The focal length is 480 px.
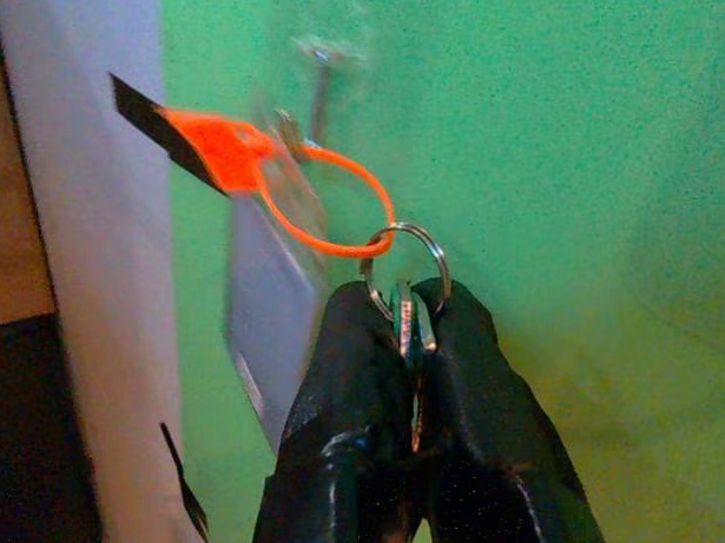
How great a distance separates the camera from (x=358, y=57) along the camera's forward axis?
0.339ft

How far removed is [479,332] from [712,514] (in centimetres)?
4.8

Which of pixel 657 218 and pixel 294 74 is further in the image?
pixel 294 74

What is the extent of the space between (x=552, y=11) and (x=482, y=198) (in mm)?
33

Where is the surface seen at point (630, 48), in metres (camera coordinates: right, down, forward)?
(0.039, -0.033, 0.068)

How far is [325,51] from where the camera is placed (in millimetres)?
110

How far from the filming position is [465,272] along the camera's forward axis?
93 mm

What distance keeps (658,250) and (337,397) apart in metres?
0.05

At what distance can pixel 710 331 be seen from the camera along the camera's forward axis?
70mm

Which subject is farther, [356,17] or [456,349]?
[356,17]

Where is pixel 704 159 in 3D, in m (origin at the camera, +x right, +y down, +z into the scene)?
(0.047, -0.016, 0.064)

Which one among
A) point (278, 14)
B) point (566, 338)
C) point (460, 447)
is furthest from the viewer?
point (278, 14)

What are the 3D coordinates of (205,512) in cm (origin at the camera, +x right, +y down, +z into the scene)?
(-9.2, 14.1, 27.5)

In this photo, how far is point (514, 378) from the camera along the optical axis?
78 millimetres

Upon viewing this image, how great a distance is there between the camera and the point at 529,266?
0.09m

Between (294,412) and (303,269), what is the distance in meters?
0.06

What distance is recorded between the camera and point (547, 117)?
0.08m

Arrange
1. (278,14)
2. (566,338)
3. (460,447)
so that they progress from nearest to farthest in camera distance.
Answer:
(460,447), (566,338), (278,14)

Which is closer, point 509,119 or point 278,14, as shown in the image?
point 509,119

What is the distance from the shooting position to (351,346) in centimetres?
7.2

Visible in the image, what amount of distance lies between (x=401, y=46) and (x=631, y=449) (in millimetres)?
88

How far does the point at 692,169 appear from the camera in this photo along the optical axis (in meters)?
0.07
